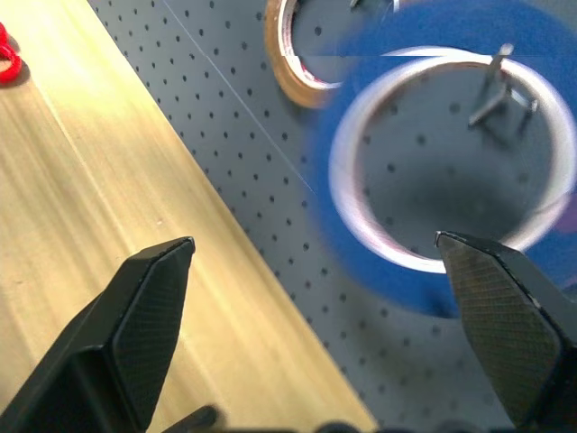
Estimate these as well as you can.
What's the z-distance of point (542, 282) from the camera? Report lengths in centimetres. 7.0 centimetres.
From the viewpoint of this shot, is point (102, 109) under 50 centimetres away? Yes.
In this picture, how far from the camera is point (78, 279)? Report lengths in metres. 0.239 metres.
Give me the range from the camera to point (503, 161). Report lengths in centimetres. 16.7 centimetres.
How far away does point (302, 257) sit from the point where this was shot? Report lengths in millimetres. 280 millimetres.
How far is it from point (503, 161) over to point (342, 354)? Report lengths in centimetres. 18.6 centimetres.
